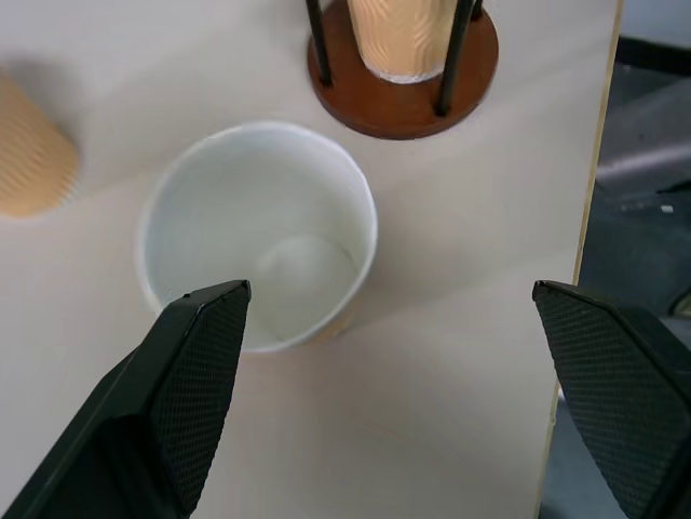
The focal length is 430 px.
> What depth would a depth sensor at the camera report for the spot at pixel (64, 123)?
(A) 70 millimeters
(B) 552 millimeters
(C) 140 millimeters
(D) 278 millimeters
D
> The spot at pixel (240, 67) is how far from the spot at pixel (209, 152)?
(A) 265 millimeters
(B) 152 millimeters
B
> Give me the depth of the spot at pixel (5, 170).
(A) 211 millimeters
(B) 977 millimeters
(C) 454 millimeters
A
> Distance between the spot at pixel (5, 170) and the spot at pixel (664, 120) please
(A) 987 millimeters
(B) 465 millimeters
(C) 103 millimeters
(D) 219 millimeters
B
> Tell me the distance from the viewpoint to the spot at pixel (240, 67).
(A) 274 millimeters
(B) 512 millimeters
A
